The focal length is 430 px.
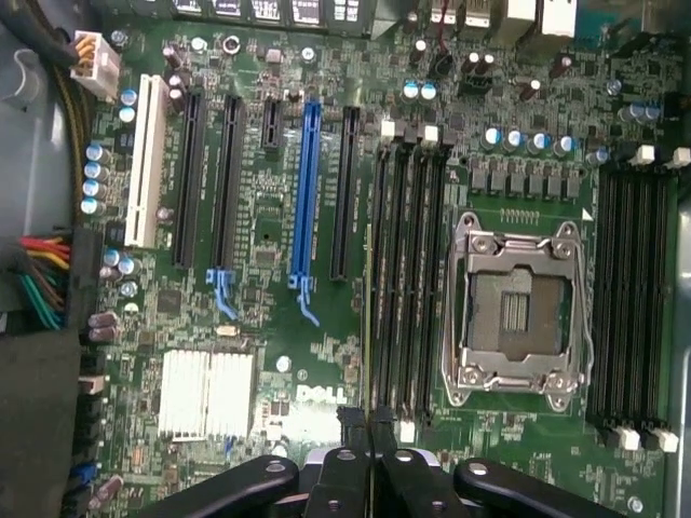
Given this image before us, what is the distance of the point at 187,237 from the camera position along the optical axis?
0.219 meters

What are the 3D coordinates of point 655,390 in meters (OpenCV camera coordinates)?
(0.170, 0.069, 0.229)

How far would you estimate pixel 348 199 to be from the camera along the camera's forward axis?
0.220 m

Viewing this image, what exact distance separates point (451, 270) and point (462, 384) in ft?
0.198

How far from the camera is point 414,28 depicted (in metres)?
0.227

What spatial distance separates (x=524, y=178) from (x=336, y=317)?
0.416ft

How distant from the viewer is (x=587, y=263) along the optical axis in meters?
0.232

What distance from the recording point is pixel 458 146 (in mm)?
231

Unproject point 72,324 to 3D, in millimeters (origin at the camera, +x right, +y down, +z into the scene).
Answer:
(-129, 29, 199)

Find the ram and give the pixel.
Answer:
(369, 357)

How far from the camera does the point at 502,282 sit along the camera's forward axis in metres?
0.227

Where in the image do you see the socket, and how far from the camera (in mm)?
(518, 312), 228 mm

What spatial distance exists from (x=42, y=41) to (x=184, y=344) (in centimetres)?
14.7

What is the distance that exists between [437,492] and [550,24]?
0.219m

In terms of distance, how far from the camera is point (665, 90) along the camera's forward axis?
23.8cm

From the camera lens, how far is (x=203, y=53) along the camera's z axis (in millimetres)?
227
